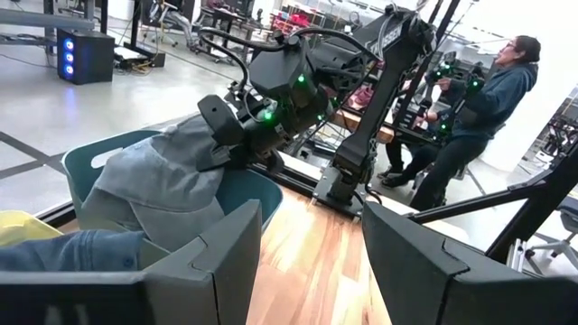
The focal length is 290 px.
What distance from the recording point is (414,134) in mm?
2035

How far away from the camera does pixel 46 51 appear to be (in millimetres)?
3249

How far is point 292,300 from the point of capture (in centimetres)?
43.6

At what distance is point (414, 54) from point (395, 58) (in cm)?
3.5

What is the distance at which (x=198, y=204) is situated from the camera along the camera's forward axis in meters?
0.395

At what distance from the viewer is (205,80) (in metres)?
4.428

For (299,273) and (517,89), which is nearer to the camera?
(299,273)

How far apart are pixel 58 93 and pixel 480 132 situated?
11.420 ft

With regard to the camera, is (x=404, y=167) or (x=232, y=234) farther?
(x=404, y=167)

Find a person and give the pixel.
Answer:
(478,114)

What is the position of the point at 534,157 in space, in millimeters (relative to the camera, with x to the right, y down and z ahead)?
(3381, -103, 4023)

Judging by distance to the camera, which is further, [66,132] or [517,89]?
[66,132]

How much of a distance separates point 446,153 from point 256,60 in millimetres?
2144

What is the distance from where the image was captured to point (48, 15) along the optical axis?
266.4 cm

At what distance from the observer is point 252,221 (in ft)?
0.282

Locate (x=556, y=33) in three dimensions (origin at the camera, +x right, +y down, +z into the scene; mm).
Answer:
(3098, -1529, 3383)

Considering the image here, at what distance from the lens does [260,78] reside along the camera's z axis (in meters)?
0.332

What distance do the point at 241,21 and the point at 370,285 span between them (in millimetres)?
4783
